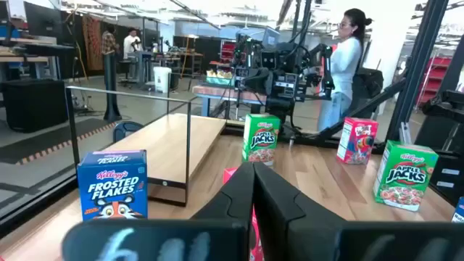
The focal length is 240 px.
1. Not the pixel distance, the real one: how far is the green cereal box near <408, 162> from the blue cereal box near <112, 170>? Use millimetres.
About 487 mm
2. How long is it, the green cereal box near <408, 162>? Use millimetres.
About 123 mm
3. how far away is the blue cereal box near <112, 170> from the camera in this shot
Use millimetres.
About 266 mm
